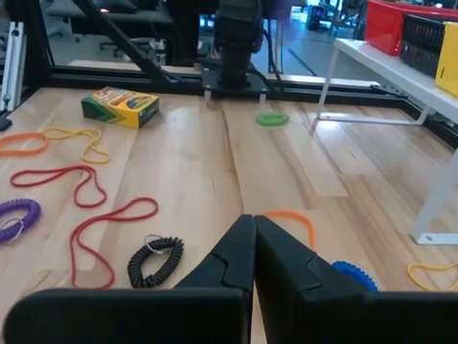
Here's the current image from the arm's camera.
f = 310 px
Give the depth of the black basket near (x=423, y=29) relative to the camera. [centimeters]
Looking through the camera, the black basket near (x=423, y=29) is about 35.5 centimeters away.

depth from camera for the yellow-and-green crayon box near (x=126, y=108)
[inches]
The camera is separated from the yellow-and-green crayon box near (x=126, y=108) by 18.2 inches.

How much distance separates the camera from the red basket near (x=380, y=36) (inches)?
The red basket near (x=380, y=36) is at a depth of 17.3 inches.

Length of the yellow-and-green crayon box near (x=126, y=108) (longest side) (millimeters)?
The maximum extent of the yellow-and-green crayon box near (x=126, y=108) is roughly 112 millimeters.

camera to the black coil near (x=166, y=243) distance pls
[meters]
The black coil near (x=166, y=243) appears at a camera distance of 0.275 meters.

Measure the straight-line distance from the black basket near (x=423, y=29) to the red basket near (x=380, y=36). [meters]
distance from the black basket near (x=423, y=29) to the red basket near (x=380, y=36) is roughly 0.089 meters

